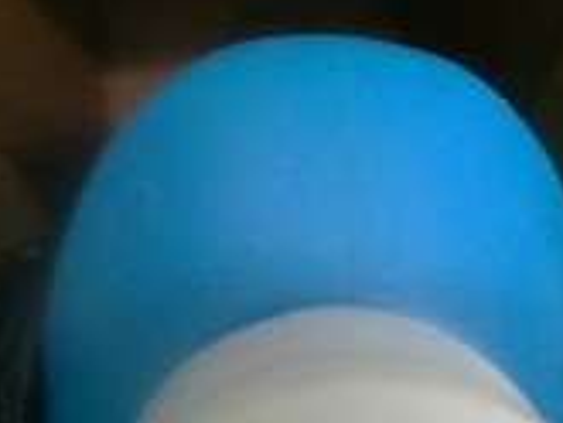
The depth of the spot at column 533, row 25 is 5 in.
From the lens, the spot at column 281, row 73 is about 3 in away.
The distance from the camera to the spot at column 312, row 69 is 3 in.
